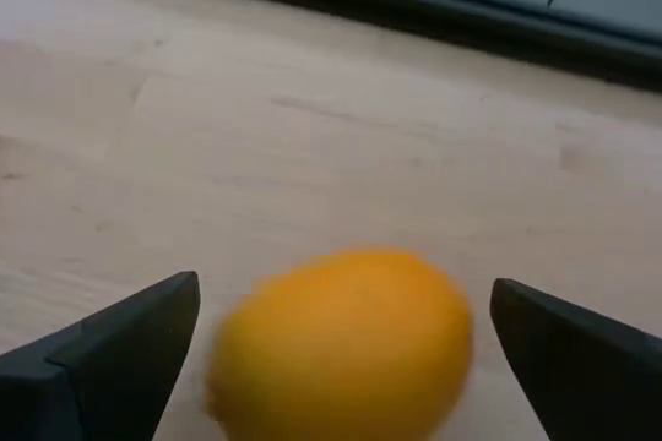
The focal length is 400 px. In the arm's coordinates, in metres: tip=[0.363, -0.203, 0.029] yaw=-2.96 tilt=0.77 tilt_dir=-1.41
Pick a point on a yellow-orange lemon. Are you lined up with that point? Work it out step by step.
Yellow-orange lemon: pixel (341, 343)
Where the gripper would land, going straight down: (349, 293)
Error right in the image ≈ -0.004 m
Error up in the image ≈ -0.015 m
Image right, in the arm's axes = (cos(yaw), sin(yaw)) = (cos(-2.96), sin(-2.96)) = (-0.984, -0.181)
Image up, in the arm's axes = (-sin(yaw), cos(yaw)) = (0.181, -0.984)
Move = error right · image right + error up · image up = -0.004 · (-0.984, -0.181) + (-0.015) · (0.181, -0.984) = (0.001, 0.015) m
Target = tip + move = (0.363, -0.203) + (0.001, 0.015) = (0.364, -0.188) m
Length of the move = √(0.001² + 0.015²) = 0.015 m
Lined up (within 0.02 m)? 0.015 < 0.02, so yes
